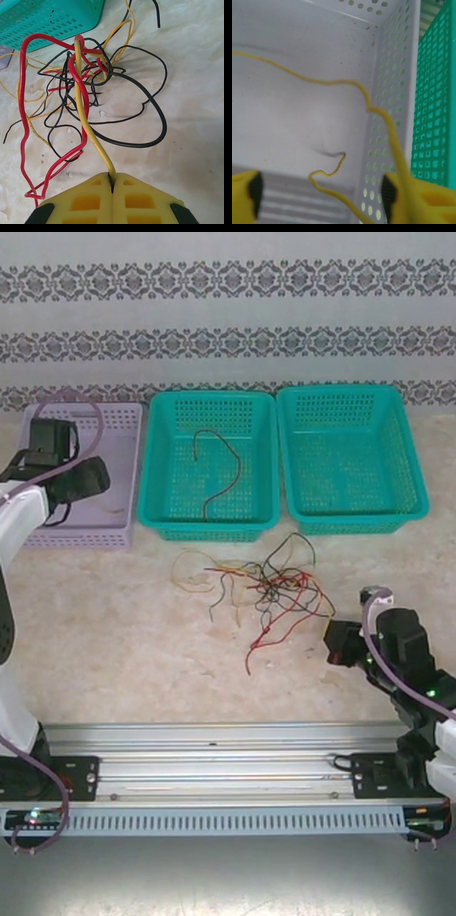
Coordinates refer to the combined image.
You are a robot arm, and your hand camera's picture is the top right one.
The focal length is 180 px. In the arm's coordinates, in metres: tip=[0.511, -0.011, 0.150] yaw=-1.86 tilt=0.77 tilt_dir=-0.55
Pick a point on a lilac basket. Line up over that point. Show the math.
Lilac basket: at (258, 121)
Where the gripper would land: (294, 173)
Offset right in the image ≈ -0.046 m
Offset up in the image ≈ 0.059 m
Image right, in the arm's axes = (cos(yaw), sin(yaw)) = (cos(-1.86), sin(-1.86)) = (-0.285, -0.958)
Image up, in the arm's axes = (-sin(yaw), cos(yaw)) = (0.958, -0.285)
Move = offset right × image right + offset up × image up = -0.046 × (-0.285, -0.958) + 0.059 × (0.958, -0.285) = (0.070, 0.027) m
New position = tip + move = (0.511, -0.011) + (0.070, 0.027) = (0.581, 0.016) m
Distance to move = √(0.070² + 0.027²) = 0.075 m
Lined up to begin with (within 0.02 m)? 0.075 ≥ 0.02, so no
